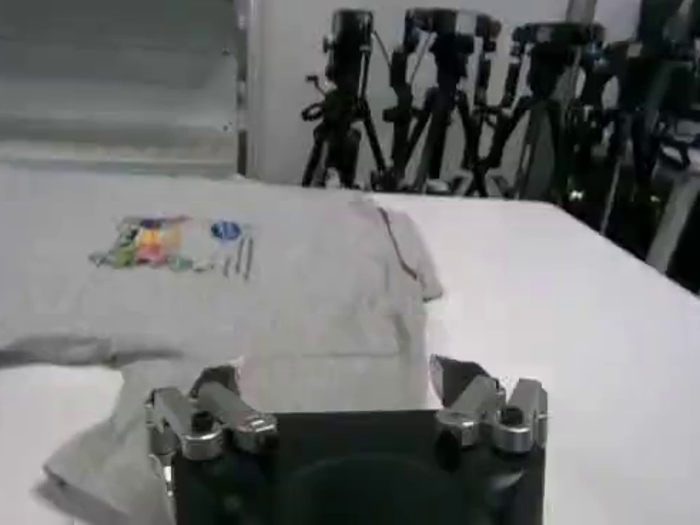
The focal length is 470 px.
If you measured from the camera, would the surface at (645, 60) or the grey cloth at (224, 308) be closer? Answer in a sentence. Between the surface at (645, 60) and the grey cloth at (224, 308), the lens is nearest to the grey cloth at (224, 308).
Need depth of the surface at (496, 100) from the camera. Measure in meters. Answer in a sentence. From the viewpoint of this photo, the surface at (496, 100) is 1.566 m away.
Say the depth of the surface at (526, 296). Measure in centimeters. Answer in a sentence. The z-distance from the camera to the surface at (526, 296) is 43.9 cm.
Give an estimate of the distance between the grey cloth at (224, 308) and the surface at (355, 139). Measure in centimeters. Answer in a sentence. A string stretched from the grey cloth at (224, 308) to the surface at (355, 139) would measure 77.9 cm.
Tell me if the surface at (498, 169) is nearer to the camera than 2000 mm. yep
